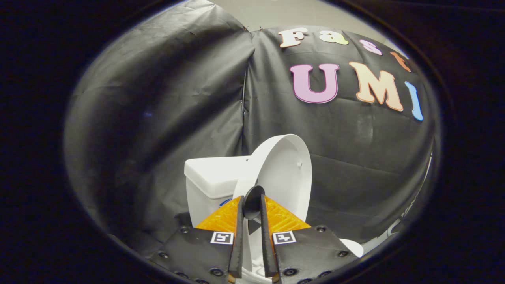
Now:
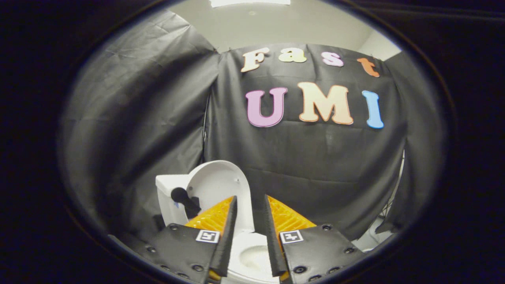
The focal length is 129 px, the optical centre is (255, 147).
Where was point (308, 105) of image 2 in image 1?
[364, 85]
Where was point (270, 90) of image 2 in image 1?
[320, 66]
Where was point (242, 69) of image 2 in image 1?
[281, 45]
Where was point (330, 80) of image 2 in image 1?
[376, 65]
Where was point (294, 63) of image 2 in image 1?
[337, 44]
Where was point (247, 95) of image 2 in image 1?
[292, 69]
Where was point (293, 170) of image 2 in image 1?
[347, 155]
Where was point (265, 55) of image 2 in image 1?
[304, 34]
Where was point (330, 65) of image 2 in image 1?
[371, 52]
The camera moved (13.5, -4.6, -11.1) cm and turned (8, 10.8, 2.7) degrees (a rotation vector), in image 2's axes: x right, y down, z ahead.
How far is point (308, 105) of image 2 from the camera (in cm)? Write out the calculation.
In image 1: (364, 85)
Lens distortion: too large to triangulate
Depth by eye ≈ 66.4 cm
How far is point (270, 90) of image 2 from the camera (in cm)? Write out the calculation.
In image 1: (320, 66)
Lens distortion: too large to triangulate
Depth by eye ≈ 78.3 cm
